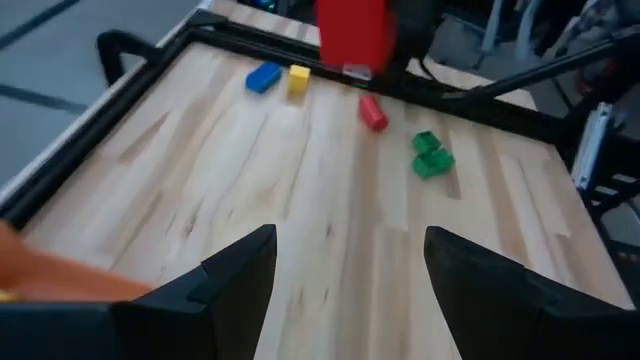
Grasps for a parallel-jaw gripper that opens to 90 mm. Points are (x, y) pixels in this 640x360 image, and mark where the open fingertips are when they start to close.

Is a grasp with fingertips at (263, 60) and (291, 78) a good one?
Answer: No

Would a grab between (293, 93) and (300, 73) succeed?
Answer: Yes

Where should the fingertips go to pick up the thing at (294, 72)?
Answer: [[282, 79], [312, 86]]

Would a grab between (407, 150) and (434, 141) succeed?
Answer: Yes

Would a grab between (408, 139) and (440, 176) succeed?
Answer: Yes

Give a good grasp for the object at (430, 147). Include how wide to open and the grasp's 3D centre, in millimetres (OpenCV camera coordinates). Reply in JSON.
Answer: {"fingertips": [[411, 138], [442, 175]], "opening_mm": 82, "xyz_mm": [164, -42, 515]}

